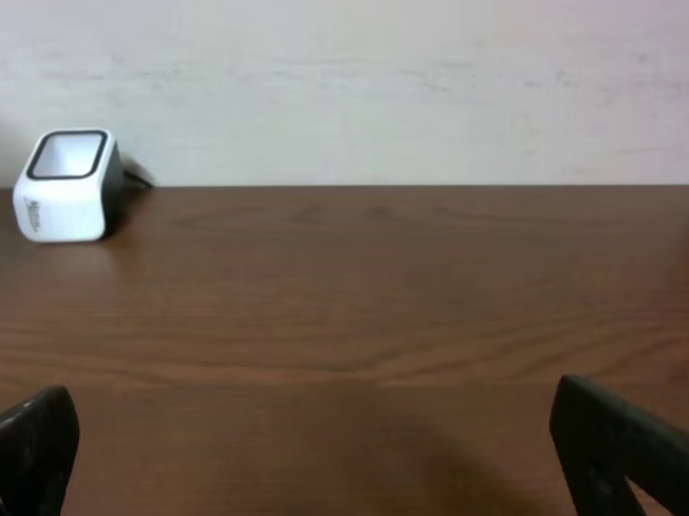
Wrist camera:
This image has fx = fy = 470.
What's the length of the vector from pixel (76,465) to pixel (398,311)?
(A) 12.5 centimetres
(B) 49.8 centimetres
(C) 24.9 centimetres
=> C
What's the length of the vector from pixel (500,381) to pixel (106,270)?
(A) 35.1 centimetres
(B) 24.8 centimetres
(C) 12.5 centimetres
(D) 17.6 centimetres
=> A
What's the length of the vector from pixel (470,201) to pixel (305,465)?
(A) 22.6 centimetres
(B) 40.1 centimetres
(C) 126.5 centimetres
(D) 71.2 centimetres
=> B
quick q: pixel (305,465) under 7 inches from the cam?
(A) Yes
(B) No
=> B
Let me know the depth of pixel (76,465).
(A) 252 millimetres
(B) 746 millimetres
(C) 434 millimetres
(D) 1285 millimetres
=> A
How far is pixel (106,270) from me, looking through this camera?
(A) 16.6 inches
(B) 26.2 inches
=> A
